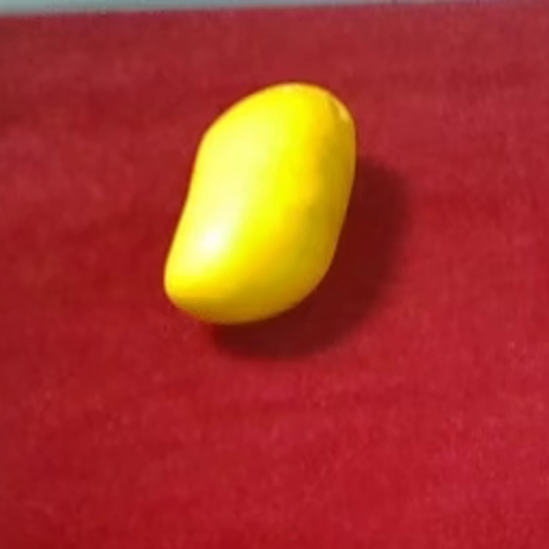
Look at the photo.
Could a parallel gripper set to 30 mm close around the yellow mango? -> No
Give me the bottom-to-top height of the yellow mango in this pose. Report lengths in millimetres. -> About 57 mm
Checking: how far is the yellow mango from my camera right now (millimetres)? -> About 484 mm
